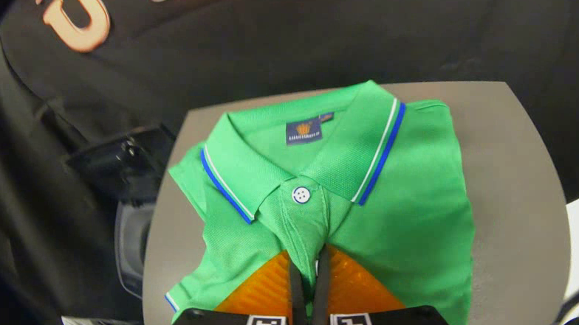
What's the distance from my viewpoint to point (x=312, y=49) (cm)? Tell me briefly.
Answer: Point (x=312, y=49) lies at roughly 53.6 centimetres from the camera.
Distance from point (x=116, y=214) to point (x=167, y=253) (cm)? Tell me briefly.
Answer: A straight line from point (x=167, y=253) to point (x=116, y=214) would be 47.9 centimetres long.
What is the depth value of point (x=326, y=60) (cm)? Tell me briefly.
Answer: Point (x=326, y=60) appears at a camera distance of 56.5 centimetres.
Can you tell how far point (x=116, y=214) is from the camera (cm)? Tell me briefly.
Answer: Seen from the camera, point (x=116, y=214) lies at a depth of 52.5 centimetres.
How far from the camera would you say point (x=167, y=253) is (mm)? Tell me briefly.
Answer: Point (x=167, y=253) is at a depth of 207 millimetres.
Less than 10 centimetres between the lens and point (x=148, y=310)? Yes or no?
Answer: no
